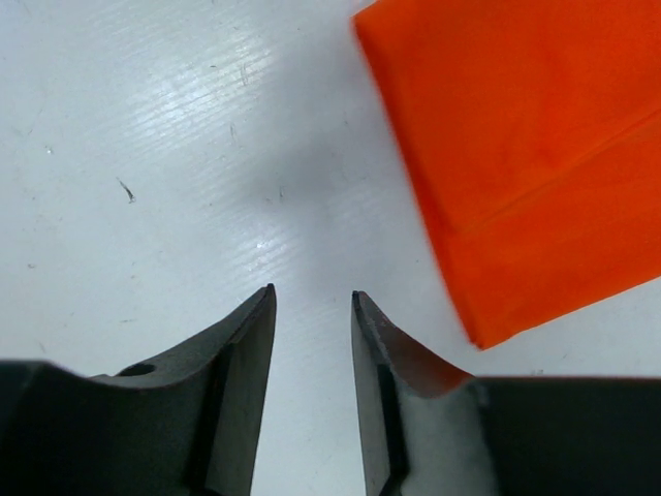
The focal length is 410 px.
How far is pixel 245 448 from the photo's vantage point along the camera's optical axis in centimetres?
10.3

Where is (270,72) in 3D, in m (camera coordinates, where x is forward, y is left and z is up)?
(0.196, 0.029, 0.087)

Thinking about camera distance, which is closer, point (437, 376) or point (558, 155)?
point (437, 376)

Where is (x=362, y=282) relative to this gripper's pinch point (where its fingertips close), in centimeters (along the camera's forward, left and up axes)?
(9.3, -2.6, -0.1)

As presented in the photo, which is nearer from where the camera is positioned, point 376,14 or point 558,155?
point 376,14

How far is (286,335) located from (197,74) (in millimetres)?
153

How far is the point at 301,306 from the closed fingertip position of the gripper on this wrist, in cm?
9.6

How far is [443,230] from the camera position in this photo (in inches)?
9.06

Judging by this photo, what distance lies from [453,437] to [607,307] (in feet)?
0.929

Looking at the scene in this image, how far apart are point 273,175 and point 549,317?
19.4 cm

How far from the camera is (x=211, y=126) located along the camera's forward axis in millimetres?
202

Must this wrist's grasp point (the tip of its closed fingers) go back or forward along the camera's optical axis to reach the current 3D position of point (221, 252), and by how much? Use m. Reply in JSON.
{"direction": "forward", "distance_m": 0.077}

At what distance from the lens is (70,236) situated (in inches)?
8.46

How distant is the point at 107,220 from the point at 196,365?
168mm

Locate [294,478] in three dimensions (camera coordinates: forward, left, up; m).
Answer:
(0.295, 0.025, -0.168)

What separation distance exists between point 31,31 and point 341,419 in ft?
0.905

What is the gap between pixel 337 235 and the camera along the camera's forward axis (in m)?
0.230

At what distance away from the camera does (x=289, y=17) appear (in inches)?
7.42

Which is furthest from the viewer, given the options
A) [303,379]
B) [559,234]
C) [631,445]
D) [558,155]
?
[303,379]

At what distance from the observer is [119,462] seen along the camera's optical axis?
4.9 cm

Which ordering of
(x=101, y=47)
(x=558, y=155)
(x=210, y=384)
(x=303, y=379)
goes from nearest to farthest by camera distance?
1. (x=210, y=384)
2. (x=101, y=47)
3. (x=558, y=155)
4. (x=303, y=379)

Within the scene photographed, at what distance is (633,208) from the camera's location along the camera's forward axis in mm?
232

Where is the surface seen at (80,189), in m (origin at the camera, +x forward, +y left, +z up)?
(0.207, 0.129, 0.032)

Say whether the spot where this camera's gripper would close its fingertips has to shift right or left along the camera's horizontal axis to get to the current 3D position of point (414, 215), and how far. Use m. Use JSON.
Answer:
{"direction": "right", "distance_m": 0.055}

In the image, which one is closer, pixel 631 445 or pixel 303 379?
pixel 631 445

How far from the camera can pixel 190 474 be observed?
7.0 centimetres
